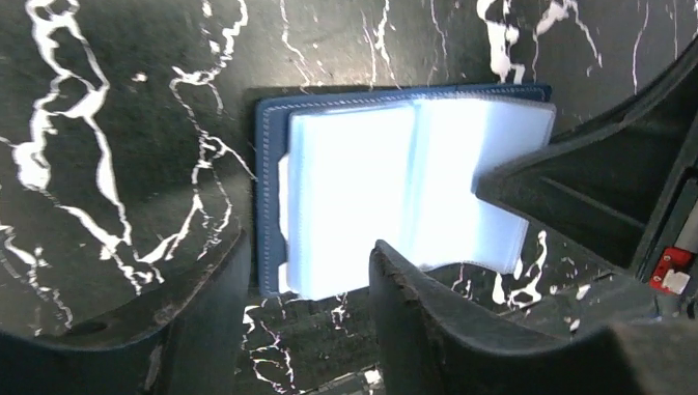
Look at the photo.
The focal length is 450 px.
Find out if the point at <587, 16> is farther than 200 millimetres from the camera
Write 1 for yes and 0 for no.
1
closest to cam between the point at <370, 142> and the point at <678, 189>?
The point at <678, 189>.
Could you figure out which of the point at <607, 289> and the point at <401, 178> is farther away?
The point at <607, 289>.
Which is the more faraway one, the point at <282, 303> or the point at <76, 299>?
The point at <282, 303>.
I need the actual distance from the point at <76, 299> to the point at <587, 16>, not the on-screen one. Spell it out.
Two hundred ninety millimetres.
